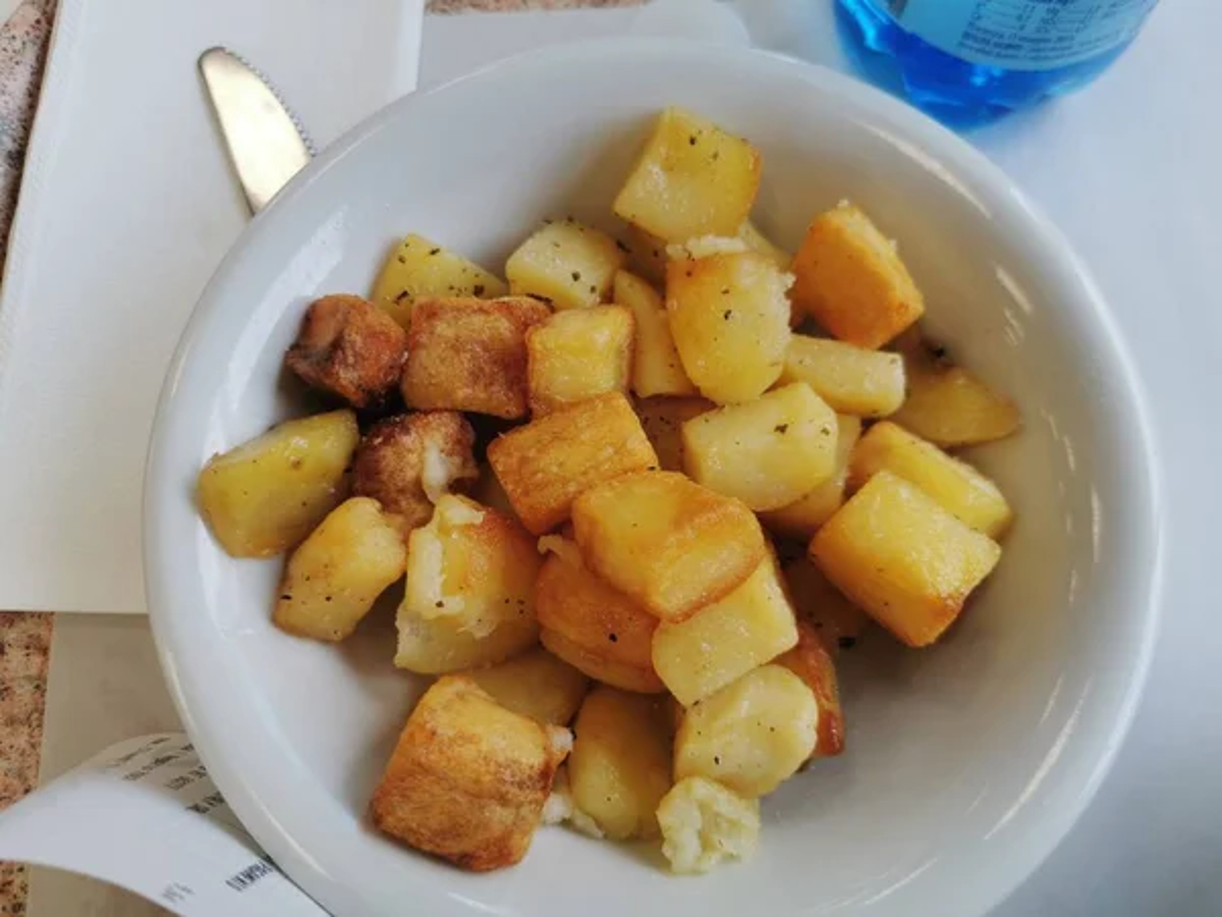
Prompt: Can I get the width of the roasted potato cube at pixel x=469, y=777? Tell me briefly.
Response: roughly 28 mm

Prompt: Which of the pile of potato cubes and the knife is at the front, depth-wise? Tell me briefly.
Response: Going with the pile of potato cubes.

Prompt: Grasp planning: width of the pile of potato cubes? Tell me briefly.
Response: Around 126 mm, I'd say.

Prompt: need width of the knife
Answer in a sentence.
Response: That'd be about 16 mm.

